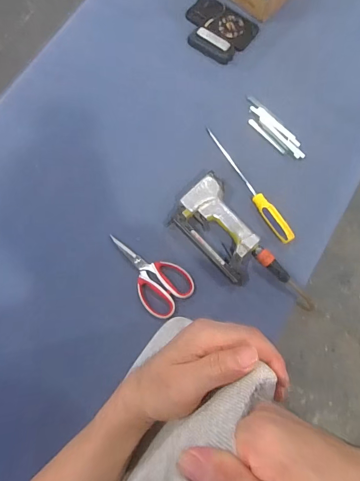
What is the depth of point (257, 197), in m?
0.687
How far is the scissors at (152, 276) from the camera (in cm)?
66.1
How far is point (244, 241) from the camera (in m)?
0.645
